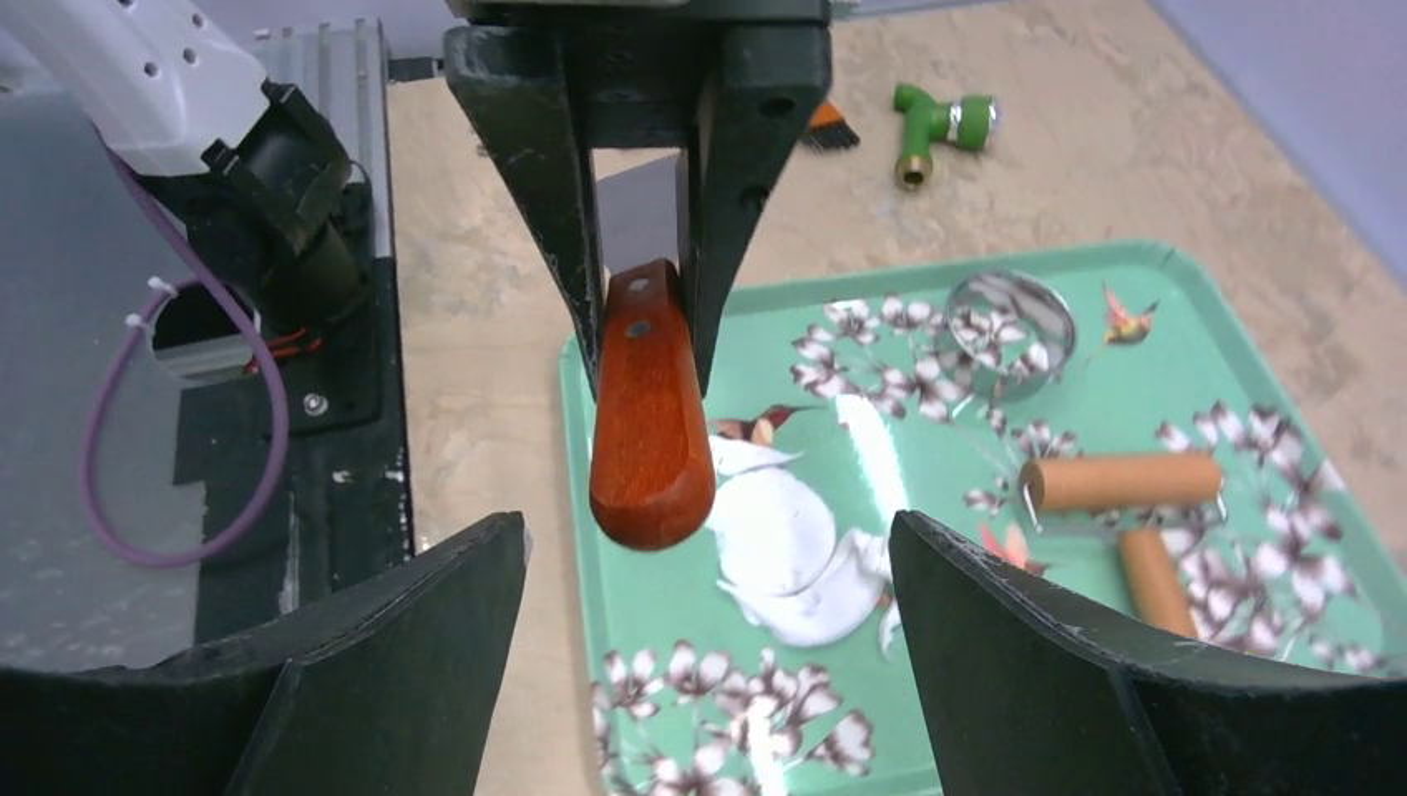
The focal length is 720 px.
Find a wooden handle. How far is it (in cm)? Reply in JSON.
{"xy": [652, 460], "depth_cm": 14.8}
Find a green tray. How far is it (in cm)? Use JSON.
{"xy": [720, 667], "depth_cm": 37.7}
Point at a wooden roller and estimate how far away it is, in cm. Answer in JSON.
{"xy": [1097, 485], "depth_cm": 40.5}
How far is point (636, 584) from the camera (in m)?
0.396
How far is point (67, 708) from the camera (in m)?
0.045
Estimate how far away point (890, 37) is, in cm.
64.1
